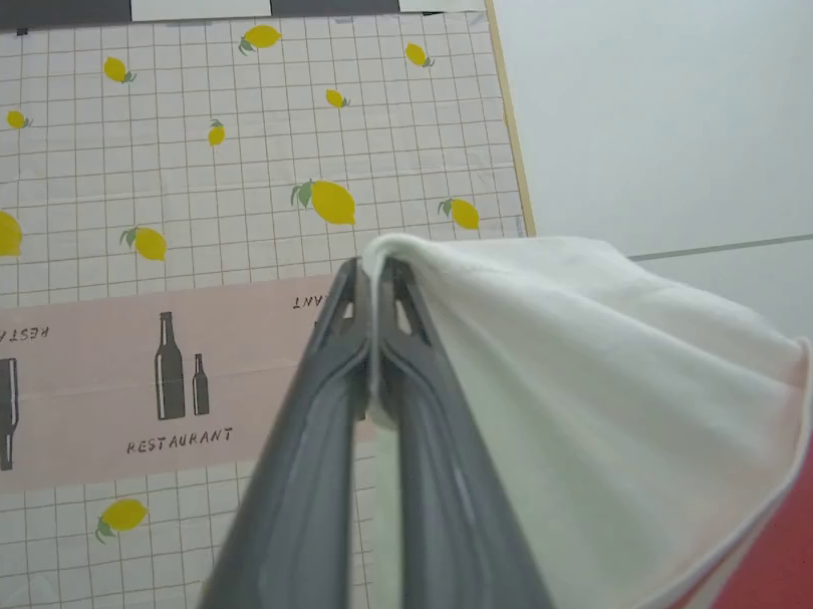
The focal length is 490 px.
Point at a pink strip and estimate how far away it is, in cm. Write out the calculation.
Position in the image: (66, 397)
Edge pixels: (73, 302), (93, 484)
Size in the image = sqrt((93 - 73)^2 + (484 - 302)^2) = 183 px
True size: about 31.1 cm
Distance from the camera = focal length * true size / size in the image = 490 * 31.1 / 183 = 83.3 cm
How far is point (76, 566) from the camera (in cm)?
77.8
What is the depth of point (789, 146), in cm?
128.4
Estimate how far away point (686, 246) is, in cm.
118.7
